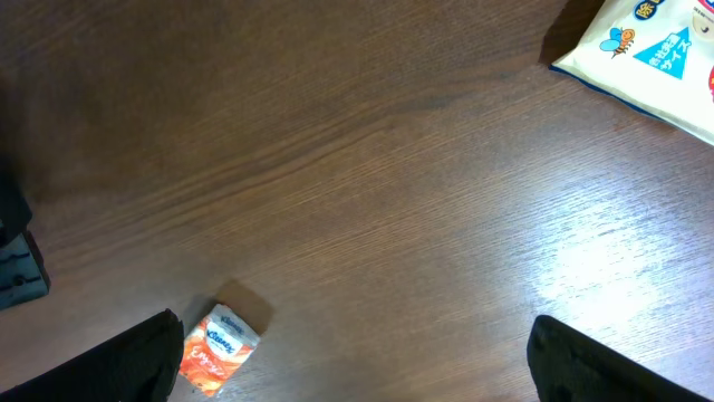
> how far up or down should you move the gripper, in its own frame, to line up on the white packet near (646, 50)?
Shift 6.2 cm up.
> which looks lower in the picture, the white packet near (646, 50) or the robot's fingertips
The robot's fingertips are lower in the picture.
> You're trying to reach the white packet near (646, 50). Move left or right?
Right, no doubt.
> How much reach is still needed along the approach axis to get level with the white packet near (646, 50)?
It's 18.6 cm.
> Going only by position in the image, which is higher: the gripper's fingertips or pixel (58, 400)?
The gripper's fingertips are higher in the image.
